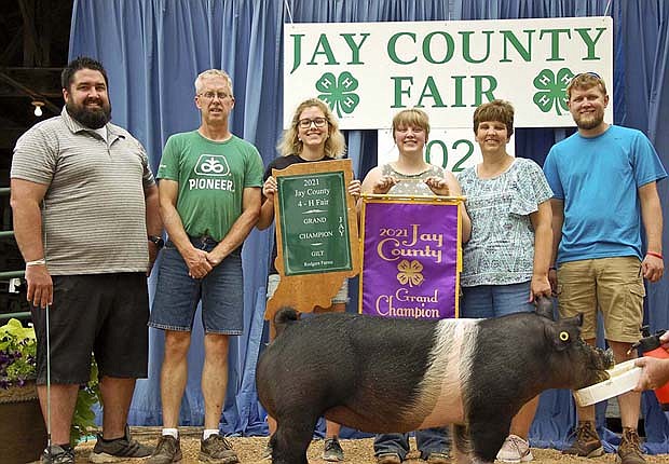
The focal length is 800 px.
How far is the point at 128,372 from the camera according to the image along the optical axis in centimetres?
395

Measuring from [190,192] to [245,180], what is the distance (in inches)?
11.5

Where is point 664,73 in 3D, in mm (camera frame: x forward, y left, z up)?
(4945, -2035, 976)

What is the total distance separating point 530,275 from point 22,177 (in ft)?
8.10

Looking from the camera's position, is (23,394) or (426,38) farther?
(426,38)

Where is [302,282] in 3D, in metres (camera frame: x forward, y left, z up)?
(3.90, 0.15, -0.24)

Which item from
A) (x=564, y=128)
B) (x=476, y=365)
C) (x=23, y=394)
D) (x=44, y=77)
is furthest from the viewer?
(x=44, y=77)

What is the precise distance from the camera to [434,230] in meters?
3.97

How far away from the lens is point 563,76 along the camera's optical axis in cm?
496

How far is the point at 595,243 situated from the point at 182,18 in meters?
2.99

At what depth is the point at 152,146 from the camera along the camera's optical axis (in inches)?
205

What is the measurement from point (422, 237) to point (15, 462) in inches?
90.2

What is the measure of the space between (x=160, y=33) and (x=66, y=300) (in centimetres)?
220

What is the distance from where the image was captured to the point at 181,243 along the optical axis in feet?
12.9

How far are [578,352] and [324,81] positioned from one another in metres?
2.77

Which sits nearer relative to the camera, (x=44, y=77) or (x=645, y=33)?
(x=645, y=33)

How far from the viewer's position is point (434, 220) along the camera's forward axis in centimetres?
397

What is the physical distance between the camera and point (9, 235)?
4312mm

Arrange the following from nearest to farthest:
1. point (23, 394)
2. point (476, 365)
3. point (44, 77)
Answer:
point (476, 365) → point (23, 394) → point (44, 77)

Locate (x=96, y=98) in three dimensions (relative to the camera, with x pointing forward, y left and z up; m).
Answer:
(3.90, 1.16, 0.65)

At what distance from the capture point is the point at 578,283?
165 inches

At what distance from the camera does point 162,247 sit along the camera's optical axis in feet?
13.9

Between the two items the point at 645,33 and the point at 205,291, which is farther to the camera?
the point at 645,33
